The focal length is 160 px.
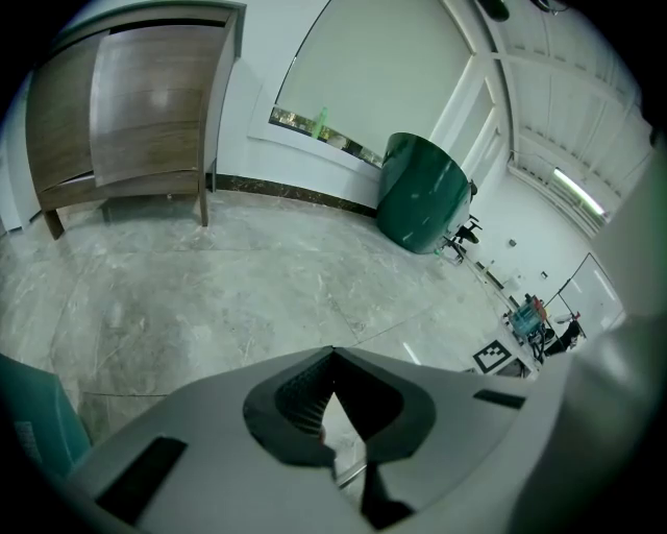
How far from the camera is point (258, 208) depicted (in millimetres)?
778

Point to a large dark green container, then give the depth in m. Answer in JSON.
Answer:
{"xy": [423, 203], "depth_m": 0.899}

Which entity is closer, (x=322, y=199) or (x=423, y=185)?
(x=423, y=185)

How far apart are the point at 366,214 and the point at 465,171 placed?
1946 millimetres

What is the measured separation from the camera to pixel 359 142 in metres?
1.079

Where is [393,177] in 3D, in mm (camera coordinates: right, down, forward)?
(427, -631, 954)

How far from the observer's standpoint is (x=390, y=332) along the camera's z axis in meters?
0.478

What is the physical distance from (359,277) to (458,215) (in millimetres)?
956

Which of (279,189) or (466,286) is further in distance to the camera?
(466,286)

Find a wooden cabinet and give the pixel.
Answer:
(136, 115)

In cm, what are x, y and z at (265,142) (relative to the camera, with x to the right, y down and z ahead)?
(-38.2, -73.5, 72.4)

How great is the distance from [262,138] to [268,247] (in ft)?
2.291

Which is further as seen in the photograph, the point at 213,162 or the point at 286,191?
the point at 286,191

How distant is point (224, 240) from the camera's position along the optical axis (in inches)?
19.65

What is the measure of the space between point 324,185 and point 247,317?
1.070 metres

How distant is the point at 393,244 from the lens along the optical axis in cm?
116.1

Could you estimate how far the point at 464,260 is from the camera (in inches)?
98.08

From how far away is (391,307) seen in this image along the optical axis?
1.899 feet

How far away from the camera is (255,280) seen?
43.1cm
